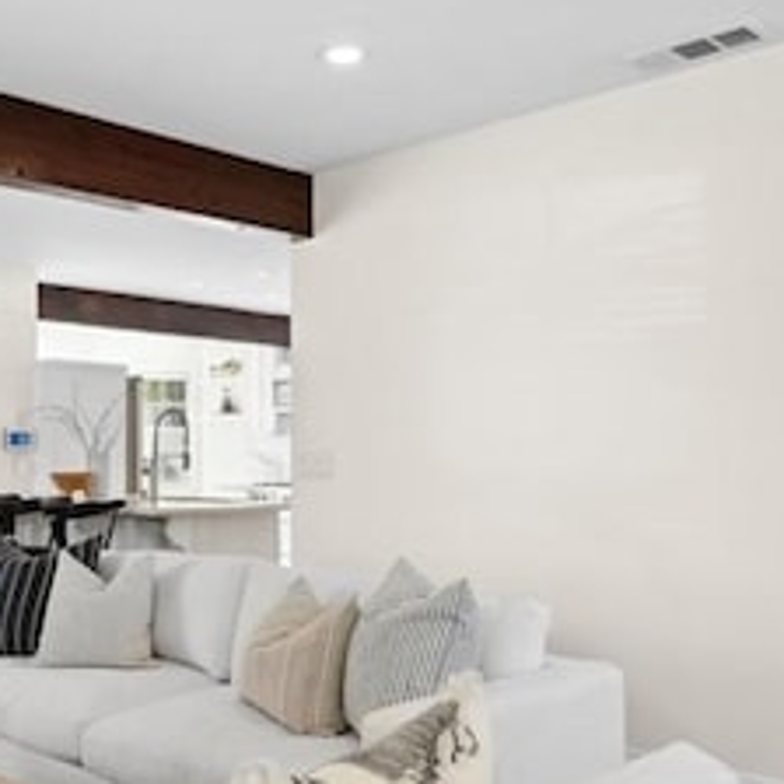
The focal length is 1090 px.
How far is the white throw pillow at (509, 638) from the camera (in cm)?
295.9
